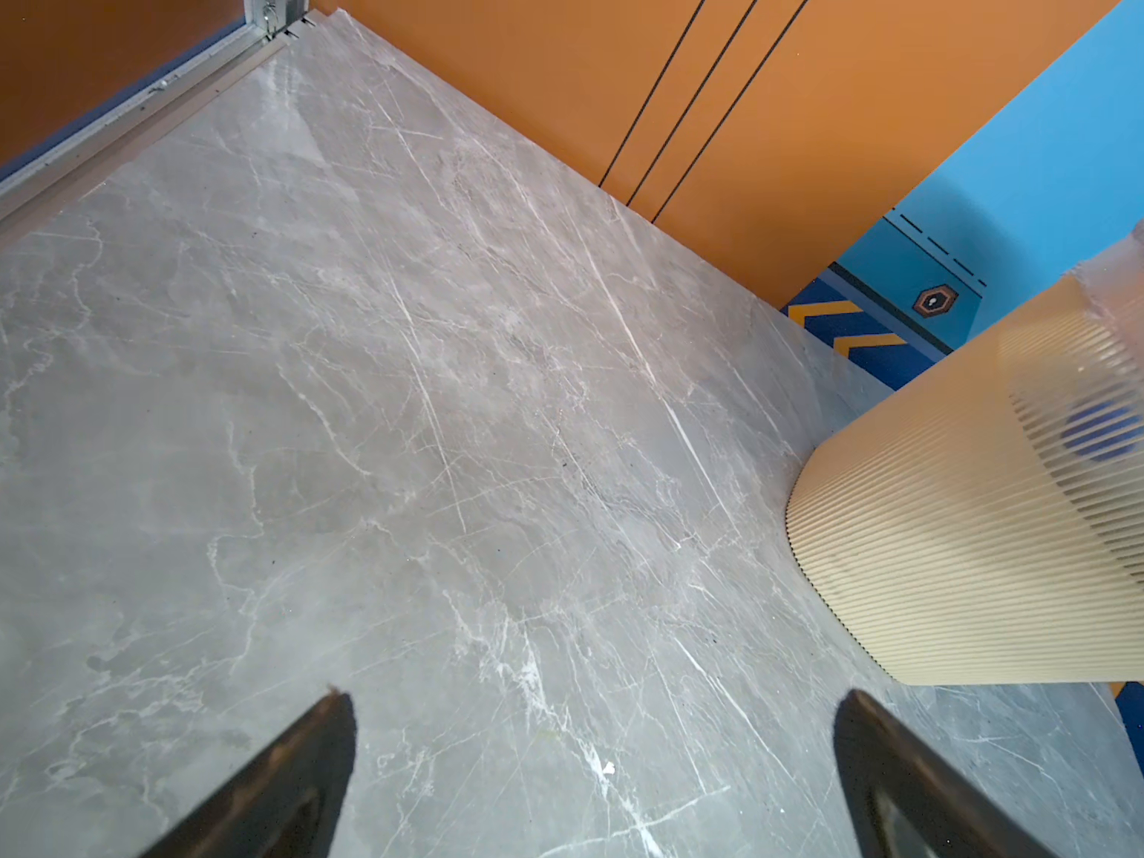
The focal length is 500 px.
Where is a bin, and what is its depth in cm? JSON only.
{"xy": [983, 524], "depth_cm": 32.6}
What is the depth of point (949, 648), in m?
0.384
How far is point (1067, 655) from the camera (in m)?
0.331
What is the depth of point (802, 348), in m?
0.626
